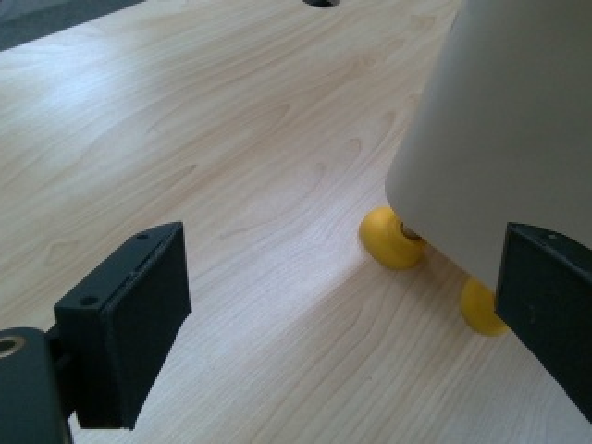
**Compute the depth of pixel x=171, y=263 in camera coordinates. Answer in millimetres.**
90 millimetres.

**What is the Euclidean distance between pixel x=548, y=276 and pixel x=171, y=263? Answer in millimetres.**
80 millimetres.

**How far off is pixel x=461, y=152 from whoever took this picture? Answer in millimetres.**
152 millimetres.

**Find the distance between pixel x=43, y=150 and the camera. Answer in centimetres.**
28.2 centimetres.

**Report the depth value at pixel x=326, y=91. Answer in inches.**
13.8 inches.

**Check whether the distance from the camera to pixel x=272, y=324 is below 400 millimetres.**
Yes.

